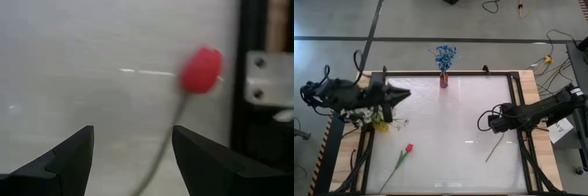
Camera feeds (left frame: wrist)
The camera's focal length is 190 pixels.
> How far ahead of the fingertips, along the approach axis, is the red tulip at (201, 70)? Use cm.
Looks like 9 cm.
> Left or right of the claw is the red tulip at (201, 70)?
right
